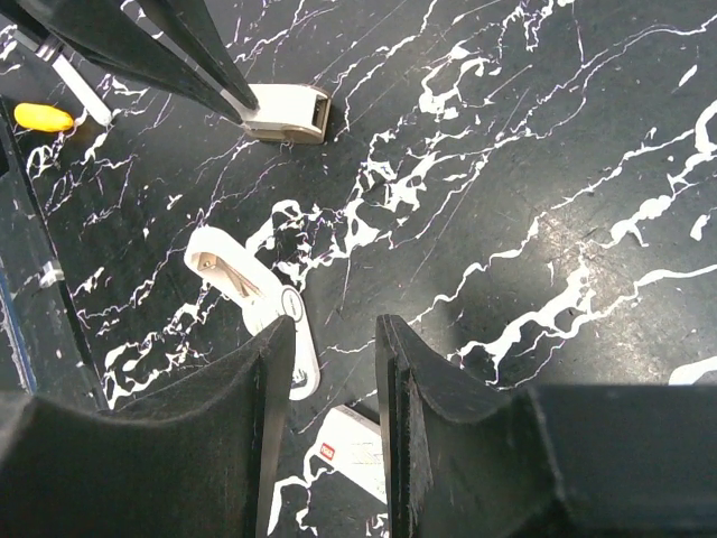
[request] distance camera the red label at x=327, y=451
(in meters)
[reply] 0.236 m
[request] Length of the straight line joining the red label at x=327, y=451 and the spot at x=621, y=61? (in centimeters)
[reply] 24.4 cm
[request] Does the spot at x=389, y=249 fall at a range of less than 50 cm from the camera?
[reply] Yes
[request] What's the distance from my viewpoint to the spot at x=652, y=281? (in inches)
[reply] 7.8 in
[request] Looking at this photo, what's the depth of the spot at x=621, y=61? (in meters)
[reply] 0.208 m
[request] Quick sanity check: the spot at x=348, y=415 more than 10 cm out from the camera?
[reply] Yes
